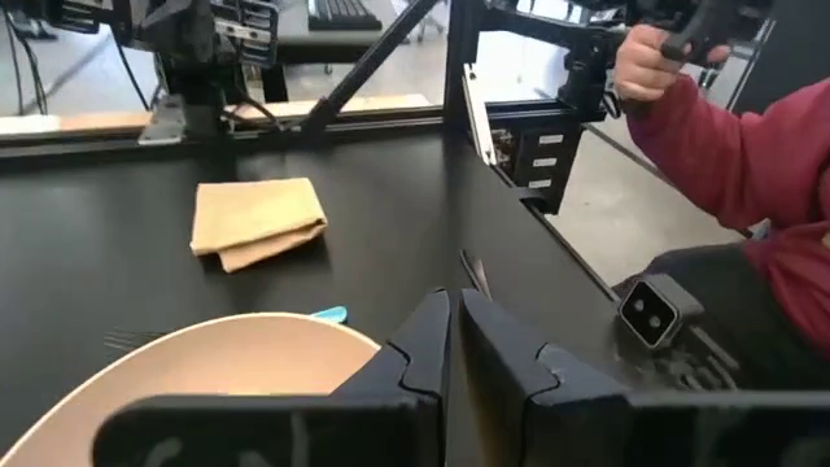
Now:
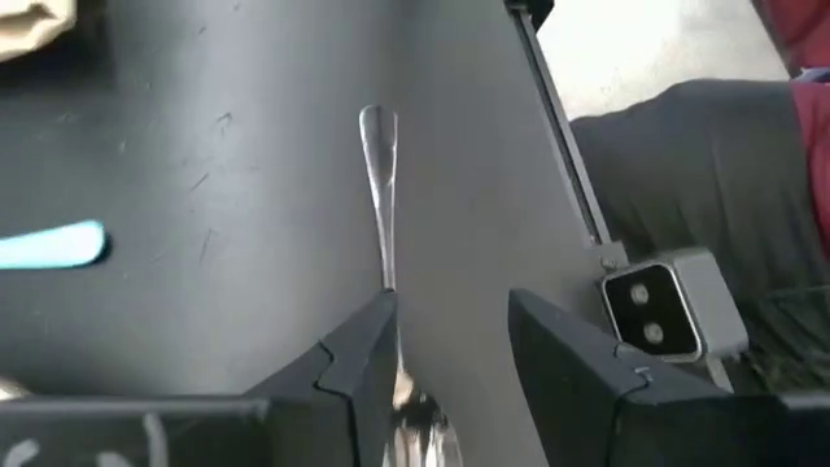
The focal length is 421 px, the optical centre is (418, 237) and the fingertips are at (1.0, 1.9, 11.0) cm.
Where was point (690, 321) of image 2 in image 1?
[670, 306]
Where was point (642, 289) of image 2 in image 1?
[640, 302]
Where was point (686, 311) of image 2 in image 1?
[666, 302]
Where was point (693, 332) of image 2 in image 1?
[673, 311]
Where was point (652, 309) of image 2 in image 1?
[649, 309]
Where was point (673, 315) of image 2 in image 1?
[659, 306]
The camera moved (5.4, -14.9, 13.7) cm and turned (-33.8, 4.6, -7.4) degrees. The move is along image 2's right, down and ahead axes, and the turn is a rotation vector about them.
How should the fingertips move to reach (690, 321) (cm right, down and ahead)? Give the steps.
Same point in image 1: (670, 306)
Lens distortion: small
With the camera's turn undone = (670, 306) rotated by (33.8, -4.6, 7.4) degrees = (644, 81)
Shift in y = 81 − 321 = -240 px
Pixels from centre = 81 − 237 = -156 px
Depth = (focal length × move down − pixels from centre × move ahead) / shift = (421 × (-14.9) − (-156) × 13.7) / (-240) = (-6272.9 − (-2137.2)) / (-240) = -4135.7 / (-240) = 17.2 cm
Right of the camera ≈ 11.3 cm
Down from the camera ≈ 3.5 cm
Offset = (right, down, depth) − fingertips = (11.3, 3.5, 17.2) − (1.0, 1.9, 11.0) = (10.3, 1.6, 6.2) cm
Between the fingers? no
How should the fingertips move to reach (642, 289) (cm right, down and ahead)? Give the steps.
Same point in image 1: (640, 302)
Lens distortion: small
With the camera's turn undone = (640, 302) rotated by (33.8, -4.6, 7.4) degrees = (617, 72)
Shift in y = 72 − 289 = -217 px
Pixels from centre = 72 − 237 = -165 px
Depth = (focal length × move down − pixels from centre × move ahead) / shift = (421 × (-14.9) − (-165) × 13.7) / (-217) = (-6272.9 − (-2260.5)) / (-217) = -4012.4 / (-217) = 18.5 cm
Right of the camera ≈ 10.0 cm
Down from the camera ≈ 2.3 cm
Offset = (right, down, depth) − fingertips = (10.0, 2.3, 18.5) − (1.0, 1.9, 11.0) = (9.0, 0.4, 7.5) cm
Between the fingers? no
